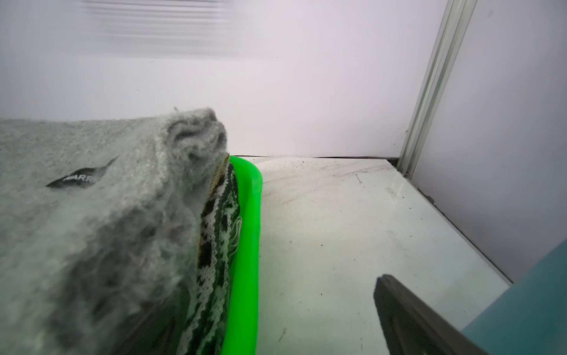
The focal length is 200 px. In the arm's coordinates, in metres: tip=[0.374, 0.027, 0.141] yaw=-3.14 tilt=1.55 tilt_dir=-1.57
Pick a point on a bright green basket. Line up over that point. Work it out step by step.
Bright green basket: at (248, 245)
Spot straight below the gripper: below the picture
Error right in the picture: about -0.025 m
Error up in the picture: about 0.050 m
Picture right, in the arm's axes = (cos(yaw), sin(yaw)) = (cos(-3.14), sin(-3.14)) = (-1.000, -0.002)
Picture up, in the arm's axes = (-sin(yaw), cos(yaw)) = (0.002, -1.000)
Move = error right * picture right + error up * picture up = -0.025 * (-1.000, -0.002) + 0.050 * (0.002, -1.000) = (0.025, -0.050) m
Target = tip + move = (0.374, 0.027) + (0.025, -0.050) = (0.399, -0.023) m
Length of the move = sqrt(0.025^2 + (-0.050)^2) = 0.056 m
Lined up before moving (within 0.02 m)? 0.056 >= 0.02, so no
